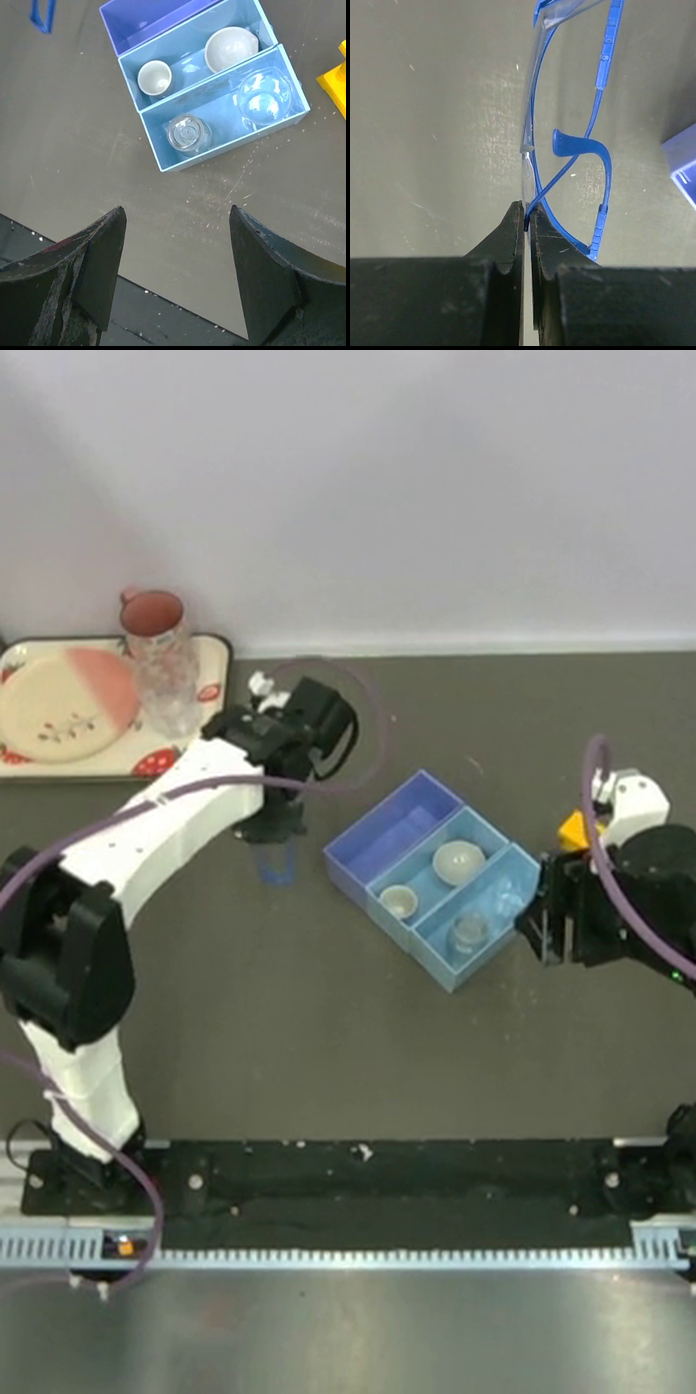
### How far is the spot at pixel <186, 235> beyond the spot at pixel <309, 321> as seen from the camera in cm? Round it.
approx. 32 centimeters

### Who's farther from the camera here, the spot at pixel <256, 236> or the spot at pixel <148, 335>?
the spot at pixel <148, 335>

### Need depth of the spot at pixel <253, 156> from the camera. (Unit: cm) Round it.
approx. 36 centimeters

